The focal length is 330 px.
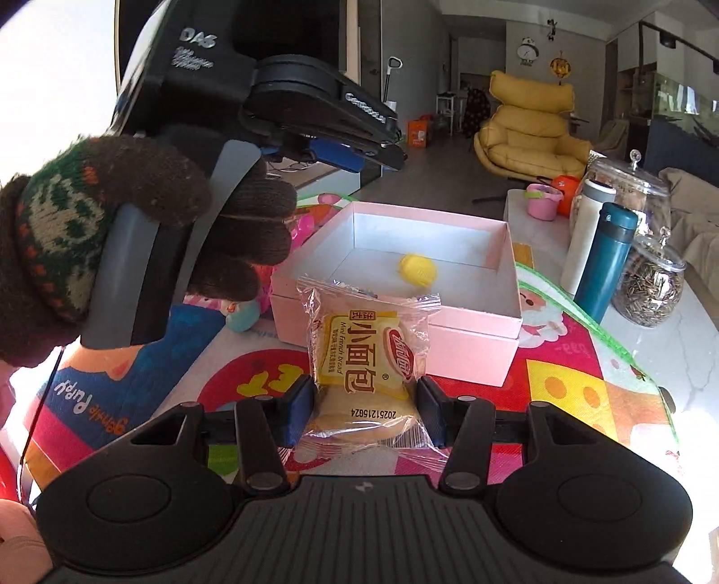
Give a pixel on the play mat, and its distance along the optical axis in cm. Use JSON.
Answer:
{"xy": [584, 382], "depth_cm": 27.6}

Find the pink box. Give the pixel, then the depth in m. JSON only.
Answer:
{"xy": [472, 342], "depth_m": 0.246}

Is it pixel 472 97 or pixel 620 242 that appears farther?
pixel 472 97

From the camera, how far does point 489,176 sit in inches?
107.45

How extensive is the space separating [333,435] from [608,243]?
445mm

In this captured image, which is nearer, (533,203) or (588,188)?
(588,188)

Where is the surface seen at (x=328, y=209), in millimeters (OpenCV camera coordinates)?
(-66, -173, 596)

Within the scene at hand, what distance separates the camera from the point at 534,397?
0.254 meters

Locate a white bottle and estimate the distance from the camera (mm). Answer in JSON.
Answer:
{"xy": [584, 234], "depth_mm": 479}

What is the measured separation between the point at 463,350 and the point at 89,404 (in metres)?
0.342

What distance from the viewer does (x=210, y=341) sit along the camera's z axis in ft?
1.025

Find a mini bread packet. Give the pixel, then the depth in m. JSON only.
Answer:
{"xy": [366, 360], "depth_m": 0.132}

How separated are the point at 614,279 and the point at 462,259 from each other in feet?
0.773

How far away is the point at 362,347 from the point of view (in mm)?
136

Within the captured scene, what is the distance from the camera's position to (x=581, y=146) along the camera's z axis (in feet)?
4.871

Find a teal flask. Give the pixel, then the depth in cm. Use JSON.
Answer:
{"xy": [605, 261], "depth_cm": 38.0}

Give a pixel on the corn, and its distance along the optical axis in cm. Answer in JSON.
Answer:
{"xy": [418, 268], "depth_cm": 39.5}

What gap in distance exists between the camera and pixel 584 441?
6.7cm

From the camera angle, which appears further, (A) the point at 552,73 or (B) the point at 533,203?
(A) the point at 552,73

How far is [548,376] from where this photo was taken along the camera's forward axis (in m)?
0.274

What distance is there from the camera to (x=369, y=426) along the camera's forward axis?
0.118m

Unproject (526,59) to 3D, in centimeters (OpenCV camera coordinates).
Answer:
(249.4, -375.1, 366.1)

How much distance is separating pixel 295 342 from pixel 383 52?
318.0cm
